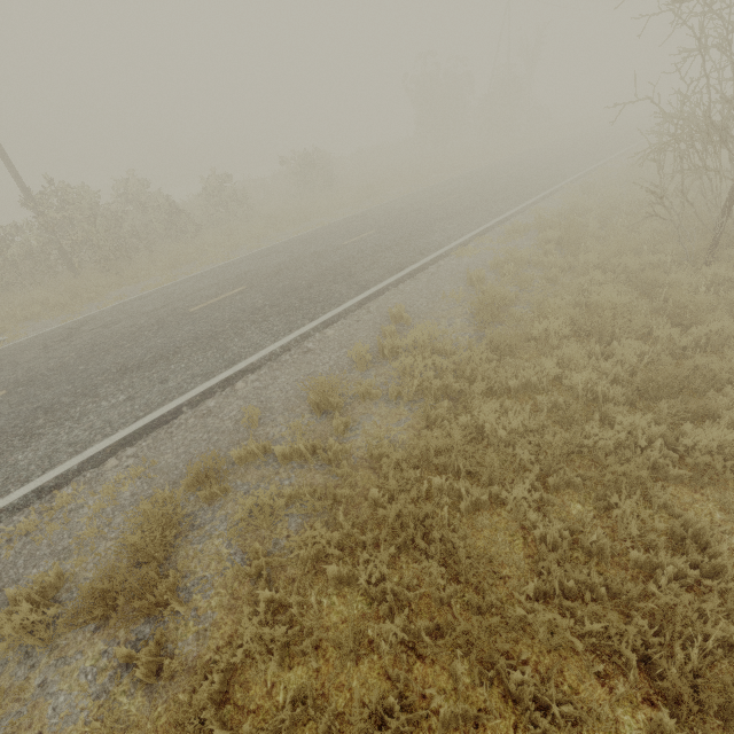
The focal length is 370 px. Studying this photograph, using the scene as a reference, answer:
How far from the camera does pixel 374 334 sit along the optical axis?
7.98 meters

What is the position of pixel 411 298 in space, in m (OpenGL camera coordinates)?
(1.11, 1.71, -9.21)

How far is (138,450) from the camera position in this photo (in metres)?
5.89

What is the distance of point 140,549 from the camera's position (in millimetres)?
4016

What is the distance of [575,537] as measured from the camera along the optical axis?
4004 mm

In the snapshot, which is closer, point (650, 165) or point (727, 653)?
point (727, 653)

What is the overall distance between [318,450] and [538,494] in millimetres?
2746

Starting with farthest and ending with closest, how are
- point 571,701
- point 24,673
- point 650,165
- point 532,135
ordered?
point 532,135 > point 650,165 > point 24,673 > point 571,701

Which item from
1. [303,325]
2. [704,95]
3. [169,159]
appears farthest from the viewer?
[169,159]

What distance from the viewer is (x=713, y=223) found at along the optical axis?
29.0 ft

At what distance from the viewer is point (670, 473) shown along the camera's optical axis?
14.1 ft

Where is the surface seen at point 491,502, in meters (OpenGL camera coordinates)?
(1.52, -1.66, -4.49)

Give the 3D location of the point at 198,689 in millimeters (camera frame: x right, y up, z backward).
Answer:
(-1403, -2696, -3064)

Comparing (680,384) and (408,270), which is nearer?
(680,384)

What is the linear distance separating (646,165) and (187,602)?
74.4 feet

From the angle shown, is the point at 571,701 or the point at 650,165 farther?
the point at 650,165

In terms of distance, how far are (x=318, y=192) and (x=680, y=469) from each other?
80.4ft

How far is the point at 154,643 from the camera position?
341 cm

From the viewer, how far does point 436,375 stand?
649 cm

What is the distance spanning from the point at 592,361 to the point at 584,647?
4.34 meters

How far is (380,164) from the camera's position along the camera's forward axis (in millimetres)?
31453

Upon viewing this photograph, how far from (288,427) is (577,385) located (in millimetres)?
4465
